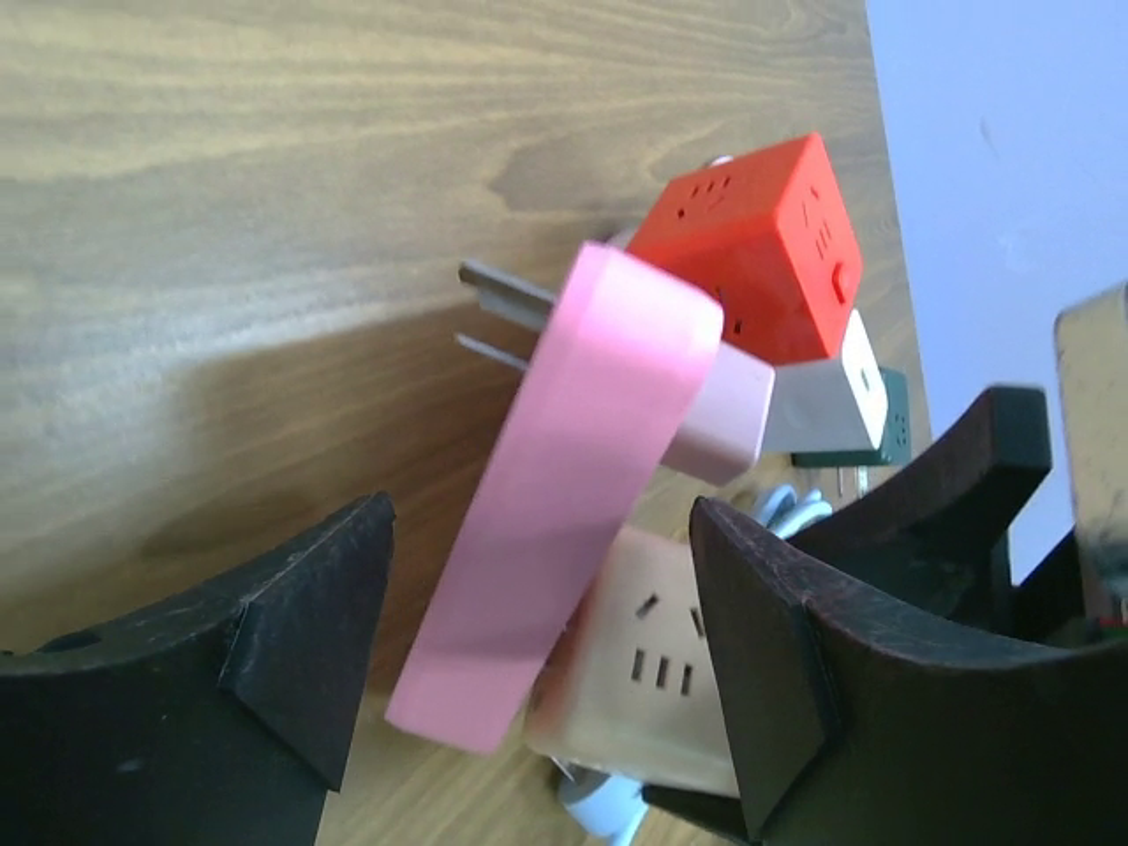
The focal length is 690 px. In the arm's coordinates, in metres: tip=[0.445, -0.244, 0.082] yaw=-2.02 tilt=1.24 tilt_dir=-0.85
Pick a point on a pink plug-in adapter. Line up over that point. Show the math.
Pink plug-in adapter: pixel (624, 360)
Where the gripper would land: (541, 507)
Error right in the image ~ -0.009 m, after correcting for the viewing angle (in raw pixels, the point is right of the landing spot)
Error up in the image ~ 0.026 m
Image right, in the arm's axes = (cos(yaw), sin(yaw)) = (cos(-2.02), sin(-2.02)) = (-0.434, -0.901)
Image up, in the arm's axes = (-sin(yaw), cos(yaw)) = (0.901, -0.434)
Move = error right * image right + error up * image up = -0.009 * (-0.434, -0.901) + 0.026 * (0.901, -0.434) = (0.027, -0.003) m
Goal = tip + move = (0.445, -0.244) + (0.027, -0.003) = (0.472, -0.247) m
Distance to move = sqrt(0.027**2 + (-0.003)**2) = 0.027 m
Lined up before the move (within 0.02 m)? 0.027 >= 0.02, so no
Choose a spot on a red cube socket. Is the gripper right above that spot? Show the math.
Red cube socket: pixel (753, 228)
Where the gripper would land: (541, 507)
Error right in the image ~ 0.077 m
Error up in the image ~ 0.088 m
Image right, in the arm's axes = (cos(yaw), sin(yaw)) = (cos(-2.02), sin(-2.02)) = (-0.434, -0.901)
Image up, in the arm's axes = (-sin(yaw), cos(yaw)) = (0.901, -0.434)
Move = error right * image right + error up * image up = 0.077 * (-0.434, -0.901) + 0.088 * (0.901, -0.434) = (0.046, -0.108) m
Goal = tip + move = (0.445, -0.244) + (0.046, -0.108) = (0.491, -0.352) m
Distance to move = sqrt(0.046**2 + (-0.108)**2) = 0.117 m
Lined up (within 0.02 m)? 0.117 >= 0.02, so no
